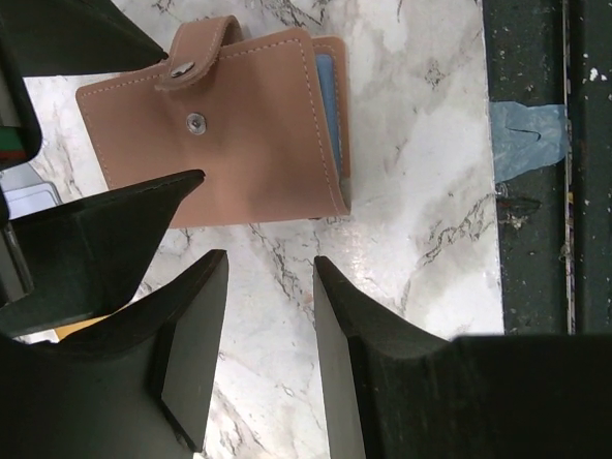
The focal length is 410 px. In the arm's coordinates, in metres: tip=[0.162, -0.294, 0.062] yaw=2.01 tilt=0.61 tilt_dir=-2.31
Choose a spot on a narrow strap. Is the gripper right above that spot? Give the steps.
Narrow strap: at (200, 39)
Going straight down, the gripper lands at: (297, 223)
Offset right in the picture ≈ -0.033 m
Offset up in the picture ≈ 0.081 m
Picture right, in the arm's axes = (cos(yaw), sin(yaw)) = (cos(2.01), sin(2.01)) = (-0.425, 0.905)
Picture up, in the arm's axes = (-sin(yaw), cos(yaw)) = (-0.905, -0.425)
Move = offset right * picture right + offset up * picture up = -0.033 * (-0.425, 0.905) + 0.081 * (-0.905, -0.425) = (-0.059, -0.064) m
Target = tip + move = (0.162, -0.294) + (-0.059, -0.064) = (0.103, -0.358) m
Length of the move = sqrt((-0.059)^2 + (-0.064)^2) = 0.087 m
Lined up (within 0.02 m)? 0.087 >= 0.02, so no
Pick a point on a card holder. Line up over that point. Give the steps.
Card holder: at (250, 112)
Going straight down, the gripper lands at: (297, 223)
Offset right in the picture ≈ -0.013 m
Offset up in the picture ≈ 0.054 m
Picture right, in the arm's axes = (cos(yaw), sin(yaw)) = (cos(2.01), sin(2.01)) = (-0.425, 0.905)
Picture up, in the arm's axes = (-sin(yaw), cos(yaw)) = (-0.905, -0.425)
Move = offset right * picture right + offset up * picture up = -0.013 * (-0.425, 0.905) + 0.054 * (-0.905, -0.425) = (-0.043, -0.035) m
Target = tip + move = (0.162, -0.294) + (-0.043, -0.035) = (0.119, -0.329) m
Length of the move = sqrt((-0.043)^2 + (-0.035)^2) = 0.055 m
Lined up already (within 0.02 m)? 0.055 >= 0.02, so no
